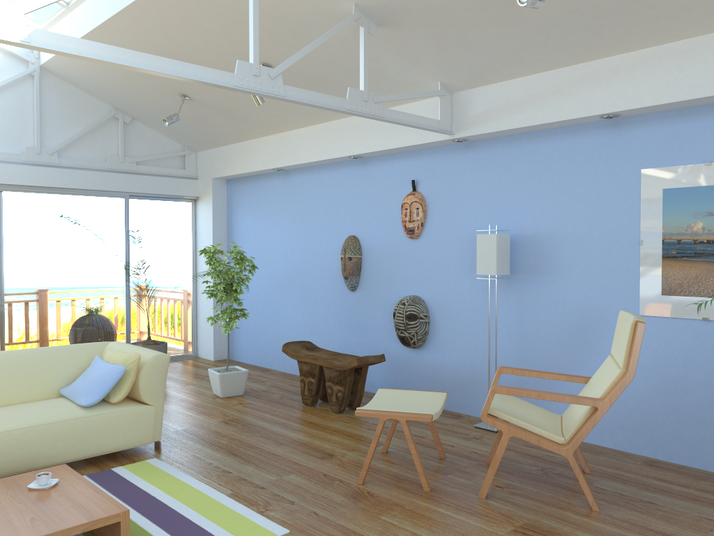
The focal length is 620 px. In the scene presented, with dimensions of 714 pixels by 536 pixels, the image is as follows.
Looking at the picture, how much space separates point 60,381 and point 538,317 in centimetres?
341

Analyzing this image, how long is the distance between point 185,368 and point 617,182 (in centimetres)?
497

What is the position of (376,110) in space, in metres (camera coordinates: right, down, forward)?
(0.14, -1.08, 4.23)

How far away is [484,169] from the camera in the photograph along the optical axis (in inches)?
191

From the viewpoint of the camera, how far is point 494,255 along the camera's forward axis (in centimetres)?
450

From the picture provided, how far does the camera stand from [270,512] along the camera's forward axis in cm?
315

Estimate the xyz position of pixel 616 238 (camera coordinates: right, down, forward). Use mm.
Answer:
(1723, -197, 4102)

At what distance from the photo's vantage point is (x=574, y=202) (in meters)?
4.31

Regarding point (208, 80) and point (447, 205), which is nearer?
point (208, 80)

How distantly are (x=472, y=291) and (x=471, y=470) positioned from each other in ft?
5.29

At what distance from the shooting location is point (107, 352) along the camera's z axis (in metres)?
4.34

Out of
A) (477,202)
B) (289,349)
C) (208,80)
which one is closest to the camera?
(208,80)

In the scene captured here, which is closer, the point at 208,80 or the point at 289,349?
the point at 208,80

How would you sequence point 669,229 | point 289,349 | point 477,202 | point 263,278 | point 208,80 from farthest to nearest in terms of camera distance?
1. point 263,278
2. point 289,349
3. point 477,202
4. point 669,229
5. point 208,80

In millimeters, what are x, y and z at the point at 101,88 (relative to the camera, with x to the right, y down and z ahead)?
(-2713, -1899, 6564)

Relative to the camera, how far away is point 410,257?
17.8ft

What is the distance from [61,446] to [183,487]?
81 cm

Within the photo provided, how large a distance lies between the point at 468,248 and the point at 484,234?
7.2 inches

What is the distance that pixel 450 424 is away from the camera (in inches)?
186

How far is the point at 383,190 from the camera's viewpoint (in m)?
5.65

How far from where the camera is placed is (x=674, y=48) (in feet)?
11.9

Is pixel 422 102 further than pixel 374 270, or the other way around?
pixel 374 270

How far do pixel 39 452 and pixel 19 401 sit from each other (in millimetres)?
668
